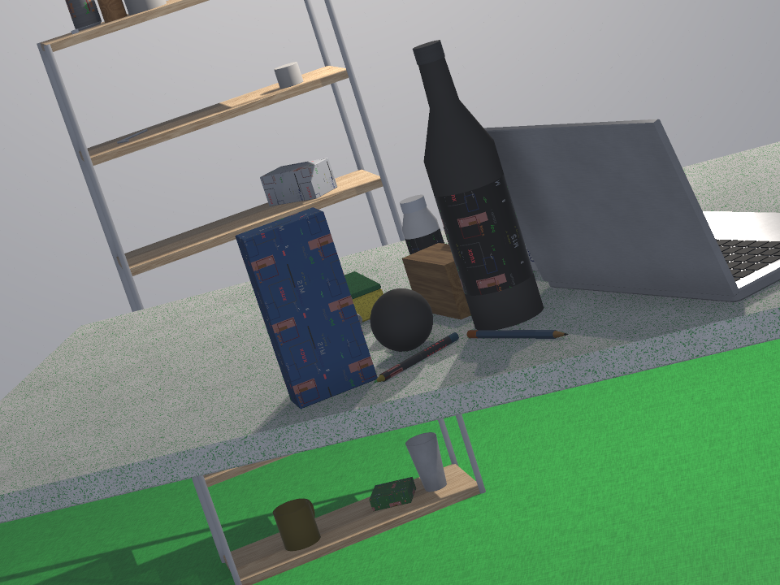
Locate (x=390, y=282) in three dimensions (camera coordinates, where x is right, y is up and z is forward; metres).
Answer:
(0.001, 0.013, 2.197)

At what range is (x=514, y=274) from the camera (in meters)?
1.84

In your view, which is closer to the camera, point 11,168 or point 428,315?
point 428,315

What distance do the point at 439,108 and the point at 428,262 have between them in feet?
0.68

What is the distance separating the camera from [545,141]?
178.2 cm

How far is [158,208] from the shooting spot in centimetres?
520.3

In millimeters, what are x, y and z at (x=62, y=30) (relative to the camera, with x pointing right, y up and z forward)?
(-930, 745, 5053)

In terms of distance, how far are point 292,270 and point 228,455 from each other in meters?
0.19

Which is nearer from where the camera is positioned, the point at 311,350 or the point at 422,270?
the point at 311,350

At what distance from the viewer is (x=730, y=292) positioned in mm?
1686

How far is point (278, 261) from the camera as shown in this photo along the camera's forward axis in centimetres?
176.3

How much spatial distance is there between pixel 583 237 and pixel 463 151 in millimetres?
155

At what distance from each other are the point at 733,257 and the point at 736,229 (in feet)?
0.35

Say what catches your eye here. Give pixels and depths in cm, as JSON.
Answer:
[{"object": "pencil", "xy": [515, 334], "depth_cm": 179.3}, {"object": "bottle", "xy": [474, 204], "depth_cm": 181.5}]

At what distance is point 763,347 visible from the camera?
3972 millimetres

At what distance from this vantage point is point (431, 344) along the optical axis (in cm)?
183.9

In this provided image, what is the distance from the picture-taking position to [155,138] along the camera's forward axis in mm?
3360
